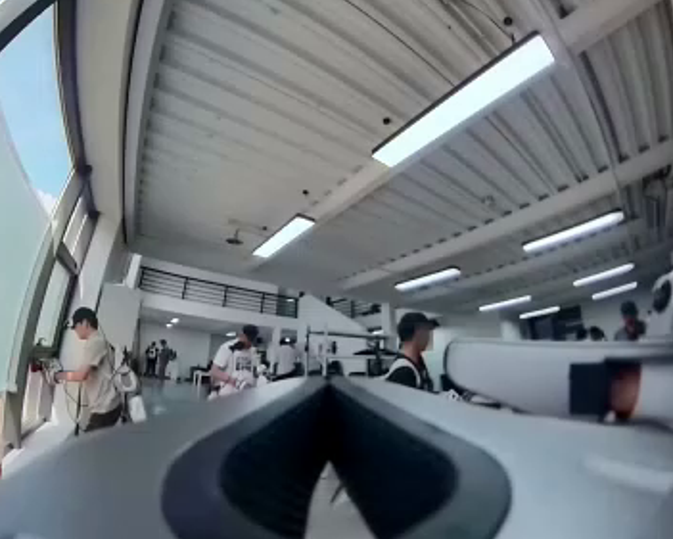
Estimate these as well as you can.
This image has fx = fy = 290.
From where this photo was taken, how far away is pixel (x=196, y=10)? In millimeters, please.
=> Approximately 1048 millimeters.
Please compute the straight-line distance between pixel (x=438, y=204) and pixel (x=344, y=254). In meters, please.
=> Approximately 1.725 meters.
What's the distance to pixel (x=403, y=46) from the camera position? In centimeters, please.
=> Approximately 133.0 centimeters.
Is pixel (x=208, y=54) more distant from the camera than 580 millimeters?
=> Yes.
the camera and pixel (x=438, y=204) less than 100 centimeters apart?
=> No.
